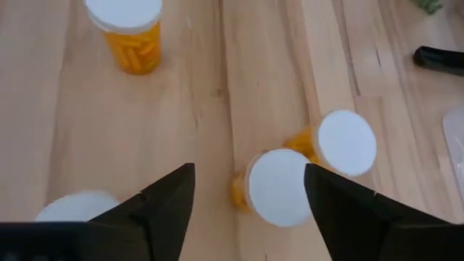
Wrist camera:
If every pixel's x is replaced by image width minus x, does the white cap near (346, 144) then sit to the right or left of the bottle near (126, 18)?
left
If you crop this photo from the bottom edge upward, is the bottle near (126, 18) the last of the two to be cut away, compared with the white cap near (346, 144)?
yes
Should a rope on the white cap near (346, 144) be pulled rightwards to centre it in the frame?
no
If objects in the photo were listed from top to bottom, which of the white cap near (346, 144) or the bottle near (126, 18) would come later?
the white cap
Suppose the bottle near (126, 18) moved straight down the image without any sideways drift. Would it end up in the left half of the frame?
yes
